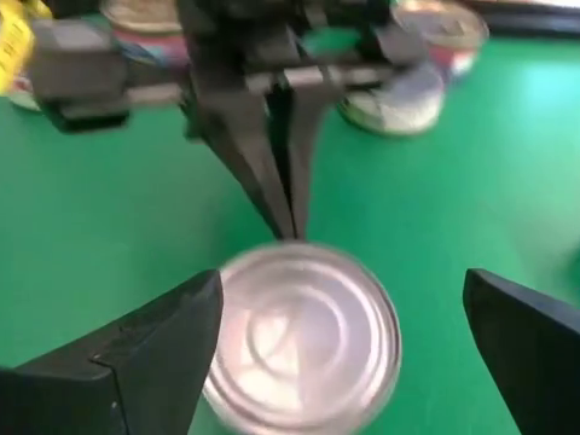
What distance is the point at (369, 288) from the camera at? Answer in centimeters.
18.4
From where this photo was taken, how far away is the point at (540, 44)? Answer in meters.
0.440
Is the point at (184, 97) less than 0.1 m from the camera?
Nope
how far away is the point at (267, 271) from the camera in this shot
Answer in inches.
7.3
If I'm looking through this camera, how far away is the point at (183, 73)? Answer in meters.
0.180
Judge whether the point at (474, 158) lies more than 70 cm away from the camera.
Nope
